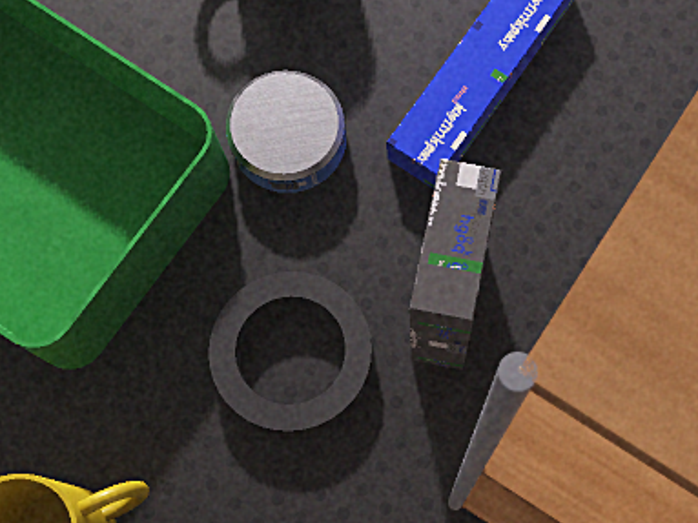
does the can at (287,132) exceed 62 cm in distance from the camera
Answer:
yes
what is distance of the surface at (290,95) to the camera
Answer:
Estimated at 86.0 cm.
Distance of the can at (287,132) relative to the surface at (529,494)?
Answer:
roughly 39.0 cm
What is the distance between the camera and the surface at (345,421)?
Answer:
Depth: 83.1 cm.
Which one is less deep in the scene, the surface at (135,192) or the surface at (574,498)?
Answer:
The surface at (574,498), I think.
Between the surface at (529,494) and the surface at (584,150), which is nearer the lens?
Answer:
It looks like the surface at (529,494) is nearer.
